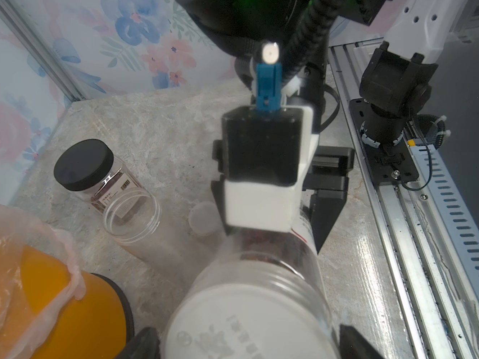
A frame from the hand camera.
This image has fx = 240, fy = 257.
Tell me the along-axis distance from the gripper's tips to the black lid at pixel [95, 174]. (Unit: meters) 0.272 meters
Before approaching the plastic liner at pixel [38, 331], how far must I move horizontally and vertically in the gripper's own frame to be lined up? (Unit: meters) Left by 0.172 meters, then down by 0.091 meters
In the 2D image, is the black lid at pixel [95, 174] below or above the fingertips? Above
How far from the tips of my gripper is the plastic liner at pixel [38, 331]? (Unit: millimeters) 206 millimeters
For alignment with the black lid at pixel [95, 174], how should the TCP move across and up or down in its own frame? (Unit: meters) Left by 0.227 meters, then down by 0.042 meters
